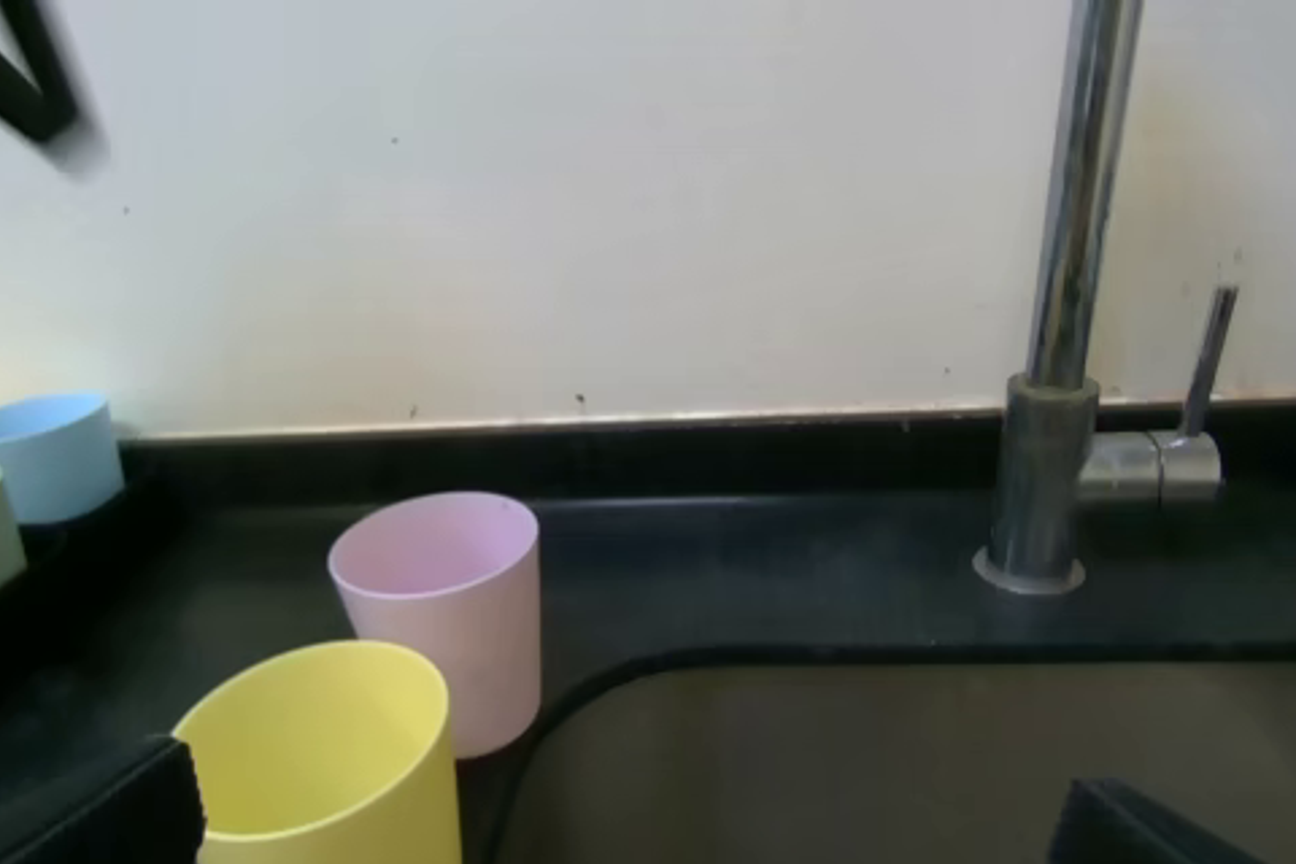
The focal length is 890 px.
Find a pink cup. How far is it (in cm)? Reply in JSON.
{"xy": [433, 562], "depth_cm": 35.0}
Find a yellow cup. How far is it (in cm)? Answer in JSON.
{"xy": [314, 738], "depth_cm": 26.7}
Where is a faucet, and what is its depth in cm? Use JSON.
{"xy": [1065, 463], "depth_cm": 37.5}
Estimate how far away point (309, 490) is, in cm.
52.9
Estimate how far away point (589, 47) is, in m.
0.422
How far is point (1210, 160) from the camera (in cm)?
42.9
